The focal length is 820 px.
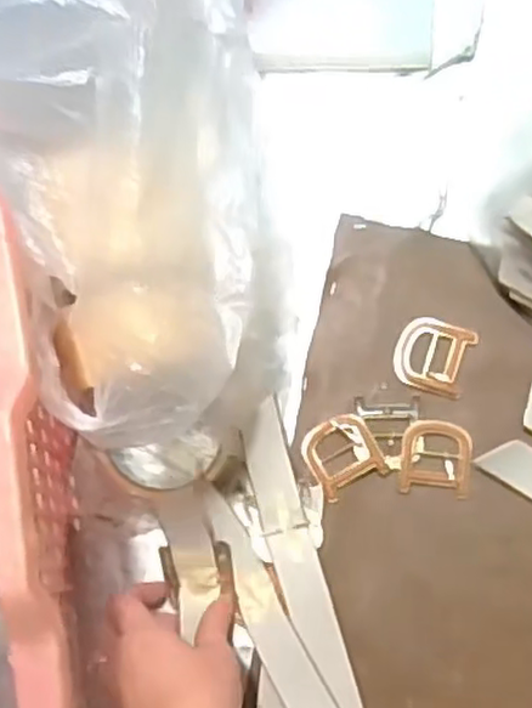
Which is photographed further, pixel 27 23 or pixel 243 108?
pixel 243 108

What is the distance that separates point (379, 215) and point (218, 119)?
14.1cm

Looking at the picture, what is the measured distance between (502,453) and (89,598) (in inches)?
11.70

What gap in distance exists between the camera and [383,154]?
1.954 ft

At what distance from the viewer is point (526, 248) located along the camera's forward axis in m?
0.540

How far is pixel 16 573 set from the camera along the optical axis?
364 mm

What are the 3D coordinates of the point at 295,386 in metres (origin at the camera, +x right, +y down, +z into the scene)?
(0.021, 0.023, 0.566)

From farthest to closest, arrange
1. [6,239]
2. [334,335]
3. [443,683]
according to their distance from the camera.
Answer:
[334,335], [443,683], [6,239]

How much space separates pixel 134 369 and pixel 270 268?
0.530 feet

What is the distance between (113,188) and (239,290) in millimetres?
98

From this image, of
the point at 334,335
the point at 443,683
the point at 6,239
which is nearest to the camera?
the point at 6,239

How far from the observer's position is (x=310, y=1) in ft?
2.036

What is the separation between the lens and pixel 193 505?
529 millimetres

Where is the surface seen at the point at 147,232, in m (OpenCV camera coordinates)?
(-0.058, -0.059, 0.417)

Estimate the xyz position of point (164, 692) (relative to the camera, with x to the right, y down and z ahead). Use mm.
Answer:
(-58, 191, 447)

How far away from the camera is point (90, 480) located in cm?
56.6

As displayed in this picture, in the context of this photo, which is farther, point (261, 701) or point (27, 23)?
point (261, 701)

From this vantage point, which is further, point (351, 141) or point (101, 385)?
point (351, 141)

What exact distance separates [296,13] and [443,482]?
13.97 inches

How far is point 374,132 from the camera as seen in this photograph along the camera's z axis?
1.963 feet

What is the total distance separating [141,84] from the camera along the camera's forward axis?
418 mm

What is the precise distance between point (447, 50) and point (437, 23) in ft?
0.067

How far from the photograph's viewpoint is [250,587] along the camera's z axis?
0.530m
